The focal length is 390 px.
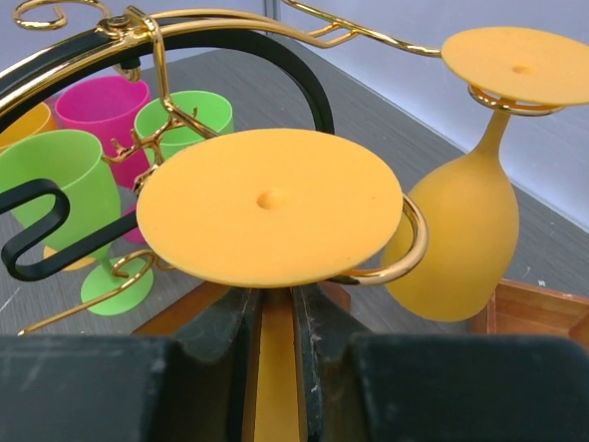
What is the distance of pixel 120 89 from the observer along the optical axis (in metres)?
0.382

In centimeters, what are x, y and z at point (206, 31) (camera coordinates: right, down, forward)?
(-3.6, -7.8, 16.0)

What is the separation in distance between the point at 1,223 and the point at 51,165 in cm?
21.7

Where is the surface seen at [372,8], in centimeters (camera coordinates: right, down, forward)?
(12.5, -34.1, 63.3)

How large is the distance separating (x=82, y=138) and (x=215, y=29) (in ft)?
0.683

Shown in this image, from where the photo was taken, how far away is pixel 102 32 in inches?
5.49

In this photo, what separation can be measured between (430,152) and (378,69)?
0.202 meters

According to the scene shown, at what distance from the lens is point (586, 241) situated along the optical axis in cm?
44.6

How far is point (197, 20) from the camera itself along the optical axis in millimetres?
157

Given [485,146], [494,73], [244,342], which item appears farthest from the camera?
[485,146]

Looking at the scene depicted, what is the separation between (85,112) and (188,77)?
0.381 m

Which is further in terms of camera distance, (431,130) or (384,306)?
(431,130)

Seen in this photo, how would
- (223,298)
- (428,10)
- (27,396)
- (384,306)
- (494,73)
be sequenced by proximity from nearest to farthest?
(27,396) → (223,298) → (494,73) → (384,306) → (428,10)

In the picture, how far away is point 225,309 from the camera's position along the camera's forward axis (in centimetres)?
9.7

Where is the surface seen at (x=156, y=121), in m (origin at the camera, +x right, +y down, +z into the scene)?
(-0.122, -0.088, 0.343)

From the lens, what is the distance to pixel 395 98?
0.665 meters

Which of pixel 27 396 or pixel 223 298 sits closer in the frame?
pixel 27 396

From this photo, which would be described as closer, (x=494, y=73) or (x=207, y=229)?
(x=207, y=229)

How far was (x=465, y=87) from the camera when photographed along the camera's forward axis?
0.547 meters

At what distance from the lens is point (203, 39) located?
16.2cm

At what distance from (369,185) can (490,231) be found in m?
0.146

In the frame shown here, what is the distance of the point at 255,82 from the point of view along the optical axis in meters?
0.699

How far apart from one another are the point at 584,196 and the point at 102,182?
52.4 centimetres
